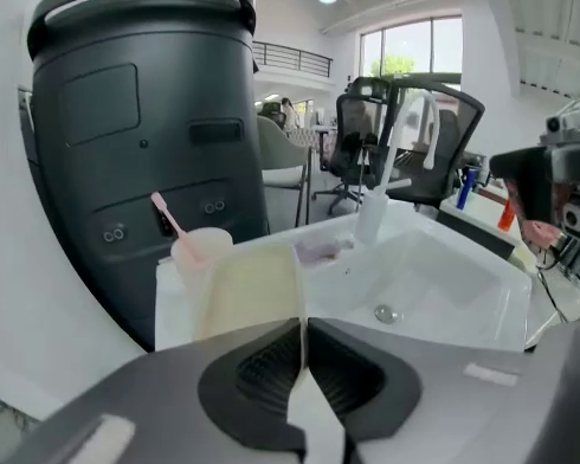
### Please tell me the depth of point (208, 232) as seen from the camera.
Approx. 10.0 inches

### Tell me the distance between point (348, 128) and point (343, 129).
Approx. 1.5 inches

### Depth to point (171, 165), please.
Approx. 12.3 inches

